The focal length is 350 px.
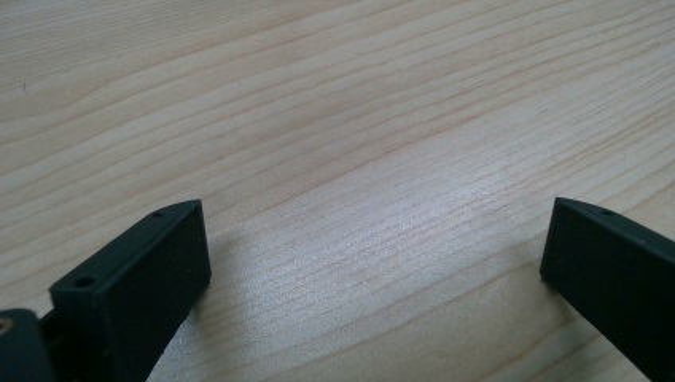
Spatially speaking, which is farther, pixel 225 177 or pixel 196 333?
pixel 225 177

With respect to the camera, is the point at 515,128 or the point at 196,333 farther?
the point at 515,128

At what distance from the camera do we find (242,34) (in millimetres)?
150

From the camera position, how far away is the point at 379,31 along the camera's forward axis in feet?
0.500

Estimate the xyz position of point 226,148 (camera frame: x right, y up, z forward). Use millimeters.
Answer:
(-40, 15, 124)

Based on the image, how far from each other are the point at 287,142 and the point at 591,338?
11.2 centimetres

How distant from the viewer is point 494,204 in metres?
0.116

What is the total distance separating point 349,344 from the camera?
0.316 feet

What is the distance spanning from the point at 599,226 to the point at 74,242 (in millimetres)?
144

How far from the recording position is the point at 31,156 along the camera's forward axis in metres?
0.122

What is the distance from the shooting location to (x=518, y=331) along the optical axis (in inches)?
3.86

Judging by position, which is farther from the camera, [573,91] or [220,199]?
[573,91]

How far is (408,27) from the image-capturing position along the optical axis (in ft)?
0.505

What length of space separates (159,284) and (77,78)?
0.118 metres

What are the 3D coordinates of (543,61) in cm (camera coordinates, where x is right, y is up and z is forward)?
(8.7, 5.5, 14.6)

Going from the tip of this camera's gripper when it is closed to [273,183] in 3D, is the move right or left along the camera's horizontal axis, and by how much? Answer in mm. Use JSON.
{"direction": "left", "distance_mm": 32}

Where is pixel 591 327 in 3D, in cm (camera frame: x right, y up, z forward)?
(7.3, -3.9, 9.9)

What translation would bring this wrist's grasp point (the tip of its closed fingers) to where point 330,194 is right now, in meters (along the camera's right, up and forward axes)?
(-0.012, 0.006, 0.003)

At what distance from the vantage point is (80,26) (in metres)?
0.151

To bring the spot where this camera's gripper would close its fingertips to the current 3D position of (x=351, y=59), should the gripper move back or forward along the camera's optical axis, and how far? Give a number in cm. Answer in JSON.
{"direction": "forward", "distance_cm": 3.1}

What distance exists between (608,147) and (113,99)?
188 millimetres

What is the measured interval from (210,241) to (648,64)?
0.619 ft

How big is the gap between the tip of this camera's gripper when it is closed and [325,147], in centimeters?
3.0

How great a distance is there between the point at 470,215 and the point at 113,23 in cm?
17.0

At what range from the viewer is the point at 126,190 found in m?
0.116
